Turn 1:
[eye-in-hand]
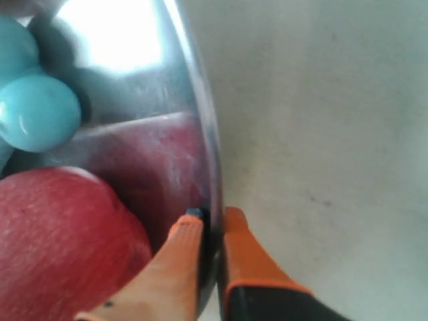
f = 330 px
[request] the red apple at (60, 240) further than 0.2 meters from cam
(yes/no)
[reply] no
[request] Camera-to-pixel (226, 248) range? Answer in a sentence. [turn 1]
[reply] The camera sees pixel (226, 248) at a depth of 0.088 meters.
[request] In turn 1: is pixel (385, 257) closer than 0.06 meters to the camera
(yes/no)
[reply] no
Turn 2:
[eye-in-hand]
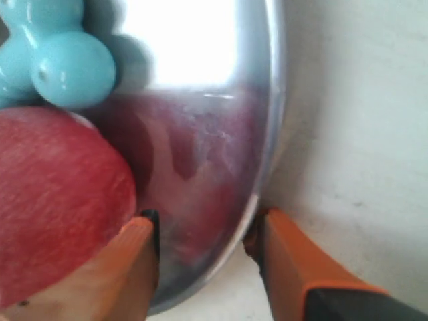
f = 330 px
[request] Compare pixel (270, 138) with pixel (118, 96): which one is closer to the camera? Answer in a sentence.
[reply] Checking pixel (270, 138) against pixel (118, 96), the one with less depth is pixel (270, 138).
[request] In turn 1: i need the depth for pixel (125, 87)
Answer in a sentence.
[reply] The range from the camera to pixel (125, 87) is 0.123 meters.
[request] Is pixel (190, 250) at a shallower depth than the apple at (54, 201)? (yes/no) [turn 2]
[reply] no
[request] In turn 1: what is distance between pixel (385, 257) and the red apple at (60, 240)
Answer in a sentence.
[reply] The distance from pixel (385, 257) to the red apple at (60, 240) is 0.134 meters.
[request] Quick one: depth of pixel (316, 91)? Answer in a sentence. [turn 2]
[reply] The picture puts pixel (316, 91) at a depth of 0.113 meters.
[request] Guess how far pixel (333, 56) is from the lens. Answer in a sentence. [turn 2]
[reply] The distance from the camera to pixel (333, 56) comes out to 0.108 meters.
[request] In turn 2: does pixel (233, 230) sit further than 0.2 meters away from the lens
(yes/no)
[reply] no
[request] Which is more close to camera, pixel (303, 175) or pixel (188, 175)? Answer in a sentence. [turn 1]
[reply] Checking pixel (303, 175) against pixel (188, 175), the one with less depth is pixel (188, 175).
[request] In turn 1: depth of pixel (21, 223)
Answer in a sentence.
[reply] From the lens, pixel (21, 223) is about 0.103 meters away.
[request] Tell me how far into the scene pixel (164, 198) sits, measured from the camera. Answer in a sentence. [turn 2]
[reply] Pixel (164, 198) appears at a camera distance of 0.147 meters.
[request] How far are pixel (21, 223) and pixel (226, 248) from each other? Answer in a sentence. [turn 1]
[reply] The segment joining pixel (21, 223) and pixel (226, 248) has a length of 0.064 meters.
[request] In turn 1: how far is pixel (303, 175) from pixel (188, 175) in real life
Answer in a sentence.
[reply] As the crow flies, pixel (188, 175) to pixel (303, 175) is 0.071 meters.
